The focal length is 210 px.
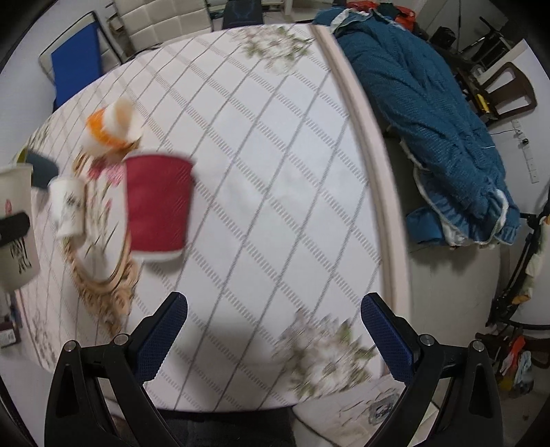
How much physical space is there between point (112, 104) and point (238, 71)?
0.20 meters

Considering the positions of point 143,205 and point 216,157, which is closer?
point 143,205

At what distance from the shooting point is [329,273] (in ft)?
0.84

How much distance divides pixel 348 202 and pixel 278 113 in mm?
159

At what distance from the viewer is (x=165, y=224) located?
0.20m

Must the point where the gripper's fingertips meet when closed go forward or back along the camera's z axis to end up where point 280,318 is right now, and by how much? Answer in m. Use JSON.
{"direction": "forward", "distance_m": 0.121}

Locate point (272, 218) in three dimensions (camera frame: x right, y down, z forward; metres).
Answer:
(-0.001, -0.018, 0.258)

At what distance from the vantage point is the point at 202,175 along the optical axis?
0.26 m

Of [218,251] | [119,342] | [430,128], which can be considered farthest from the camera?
[430,128]

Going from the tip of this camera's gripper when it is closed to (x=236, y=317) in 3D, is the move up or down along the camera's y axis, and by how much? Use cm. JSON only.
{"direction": "down", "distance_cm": 6.7}

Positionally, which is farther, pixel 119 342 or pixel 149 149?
pixel 149 149

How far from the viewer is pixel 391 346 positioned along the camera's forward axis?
7.5 cm

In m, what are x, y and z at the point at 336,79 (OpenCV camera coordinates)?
(0.106, -0.260, 0.277)

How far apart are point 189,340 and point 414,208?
1228 mm

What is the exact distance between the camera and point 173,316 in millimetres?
95

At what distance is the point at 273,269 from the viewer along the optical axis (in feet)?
0.83

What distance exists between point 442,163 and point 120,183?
0.99 metres

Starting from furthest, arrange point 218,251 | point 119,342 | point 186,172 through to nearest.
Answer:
point 218,251, point 186,172, point 119,342

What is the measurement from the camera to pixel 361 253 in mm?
260

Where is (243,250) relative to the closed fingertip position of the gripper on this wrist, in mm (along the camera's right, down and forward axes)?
(-36, -16, 125)

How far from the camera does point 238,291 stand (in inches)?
9.87

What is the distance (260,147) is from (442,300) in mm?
1434

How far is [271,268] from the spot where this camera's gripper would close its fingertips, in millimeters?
125

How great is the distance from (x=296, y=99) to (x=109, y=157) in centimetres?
31.2

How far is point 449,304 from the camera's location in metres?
0.99

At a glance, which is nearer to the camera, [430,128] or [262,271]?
[262,271]

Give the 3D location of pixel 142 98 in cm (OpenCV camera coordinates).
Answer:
(-22.8, -23.6, 26.2)
